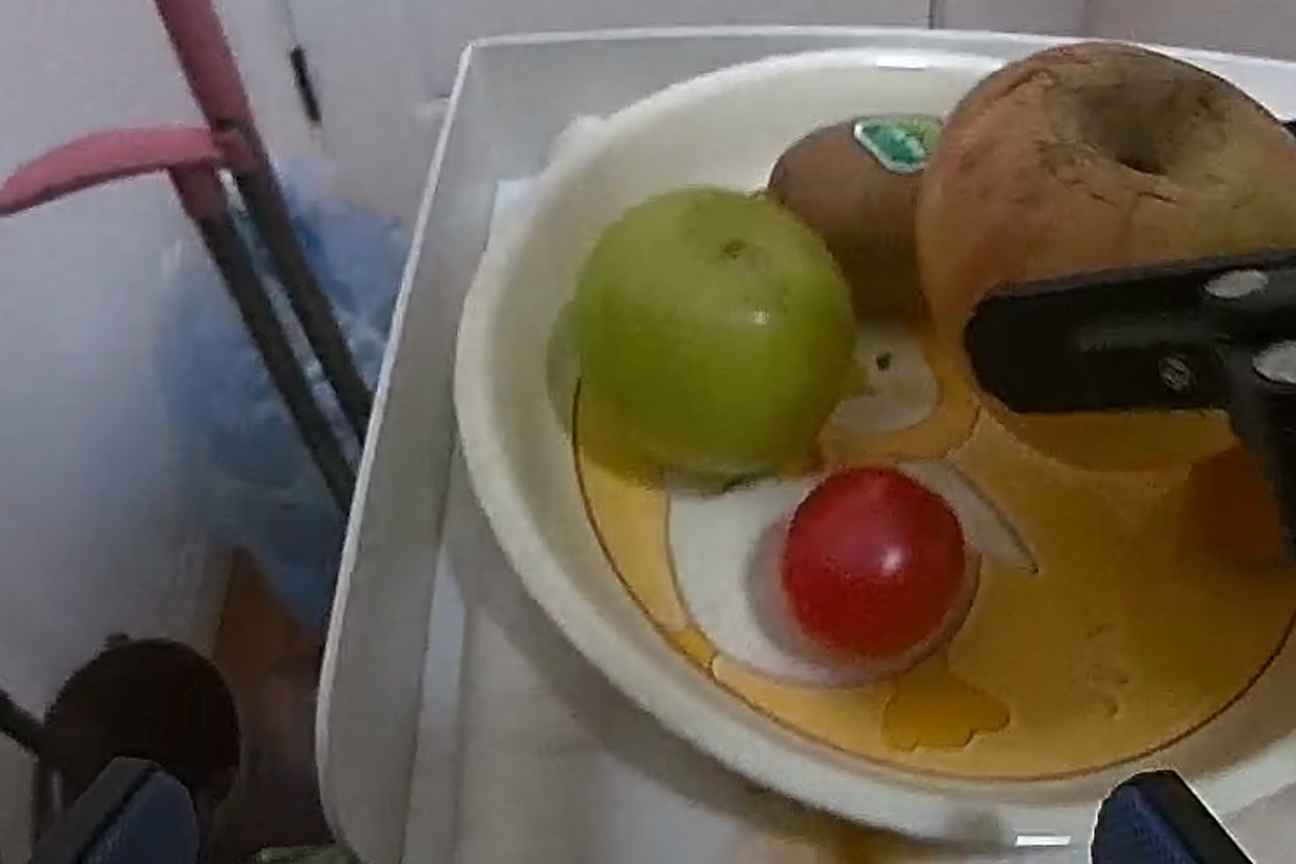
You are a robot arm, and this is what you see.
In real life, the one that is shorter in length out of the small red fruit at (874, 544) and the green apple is the small red fruit.
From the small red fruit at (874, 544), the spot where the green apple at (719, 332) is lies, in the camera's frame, 2.5 centimetres to the left, 3.5 centimetres up and 0.5 centimetres forward.
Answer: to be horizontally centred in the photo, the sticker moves left.
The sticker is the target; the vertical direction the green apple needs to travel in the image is up.
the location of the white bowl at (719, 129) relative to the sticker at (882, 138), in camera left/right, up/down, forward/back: 3.3 centimetres to the left, 1.1 centimetres up and 3.1 centimetres forward
